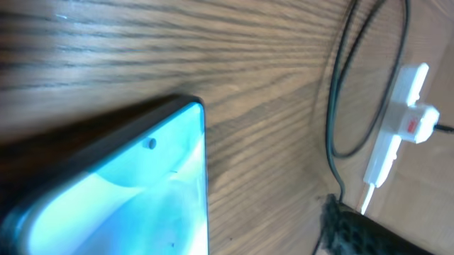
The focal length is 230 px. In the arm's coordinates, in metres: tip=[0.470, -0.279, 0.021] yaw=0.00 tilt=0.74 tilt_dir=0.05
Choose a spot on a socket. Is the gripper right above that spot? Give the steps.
Socket: pixel (384, 157)
Spot straight below the gripper: (199, 188)
Gap right in the image ~ 0.360 m
Gap up in the image ~ -0.127 m, after correcting for the viewing angle (in raw pixels, the point is above the landing spot)
Image right, in the arm's axes = (cos(yaw), sin(yaw)) = (cos(0.00), sin(0.00)) = (1.000, 0.000)
Image up, in the arm's axes = (-sin(yaw), cos(yaw)) = (0.000, 1.000)
Move = gap right * image right + gap up * image up = 0.360 * (1.000, 0.000) + (-0.127) * (0.000, 1.000) = (0.360, -0.127) m
New position = tip + move = (0.470, -0.279) + (0.360, -0.127) = (0.830, -0.406) m
Length of the move = sqrt(0.360**2 + (-0.127)**2) = 0.382 m
Lined up (within 0.02 m)? 0.382 >= 0.02, so no
